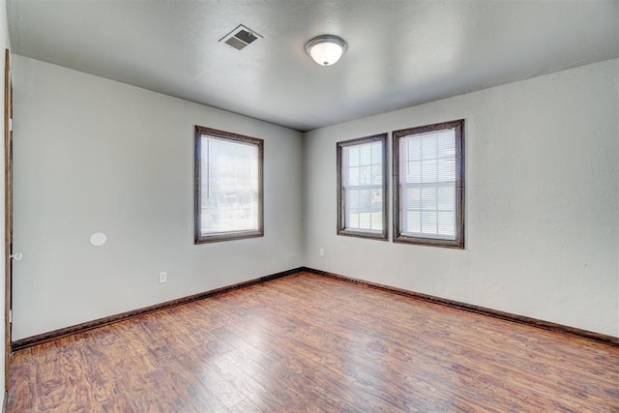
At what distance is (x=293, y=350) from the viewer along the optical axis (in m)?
2.39

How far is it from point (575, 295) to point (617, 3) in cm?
239

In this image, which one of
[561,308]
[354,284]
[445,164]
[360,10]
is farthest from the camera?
[354,284]

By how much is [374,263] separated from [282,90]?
268 centimetres

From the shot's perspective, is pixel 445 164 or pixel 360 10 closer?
pixel 360 10

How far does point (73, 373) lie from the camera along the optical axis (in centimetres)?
207

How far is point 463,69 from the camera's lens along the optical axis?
2711mm

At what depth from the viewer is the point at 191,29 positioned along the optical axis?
6.83 feet

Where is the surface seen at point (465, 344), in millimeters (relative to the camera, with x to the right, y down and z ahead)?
(1373, 1216, 2482)

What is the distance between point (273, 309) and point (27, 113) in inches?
118

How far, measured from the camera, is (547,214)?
2.83 metres

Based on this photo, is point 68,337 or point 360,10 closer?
point 360,10

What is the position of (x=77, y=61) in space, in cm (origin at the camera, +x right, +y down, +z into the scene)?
(-209, -131, 255)

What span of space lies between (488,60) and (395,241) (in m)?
2.32

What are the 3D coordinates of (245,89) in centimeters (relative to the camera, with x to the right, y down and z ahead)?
(-72, -132, 318)

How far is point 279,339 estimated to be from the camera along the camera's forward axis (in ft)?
8.45

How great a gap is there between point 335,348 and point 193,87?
9.95ft

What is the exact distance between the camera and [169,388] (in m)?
1.91

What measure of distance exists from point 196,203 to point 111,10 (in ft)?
7.07

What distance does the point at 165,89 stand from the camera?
3189 millimetres

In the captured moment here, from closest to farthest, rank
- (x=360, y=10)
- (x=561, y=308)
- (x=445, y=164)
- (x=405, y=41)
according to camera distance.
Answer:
(x=360, y=10)
(x=405, y=41)
(x=561, y=308)
(x=445, y=164)

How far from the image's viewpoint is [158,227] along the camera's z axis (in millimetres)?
3291

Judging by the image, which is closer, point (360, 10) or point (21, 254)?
point (360, 10)
